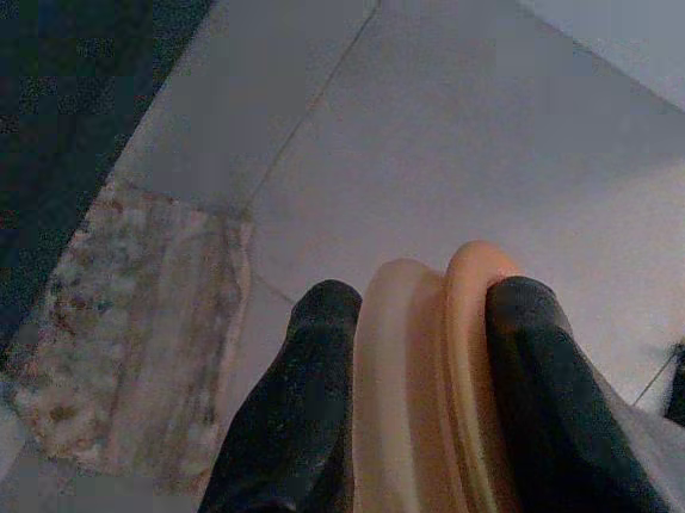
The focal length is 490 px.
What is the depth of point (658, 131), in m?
0.623
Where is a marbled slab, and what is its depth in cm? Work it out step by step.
Pixel: (123, 352)
Endpoints: (91, 468), (179, 203)
Span in the image = √((179 - 91)² + (468 - 203)²) = 279 px
Actual span ≈ 41.9 cm
Distance from the camera = focal length · actual span / span in the image = 490 · 41.9 / 279 = 73.6 cm
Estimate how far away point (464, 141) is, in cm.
65.0
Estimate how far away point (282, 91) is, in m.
0.665
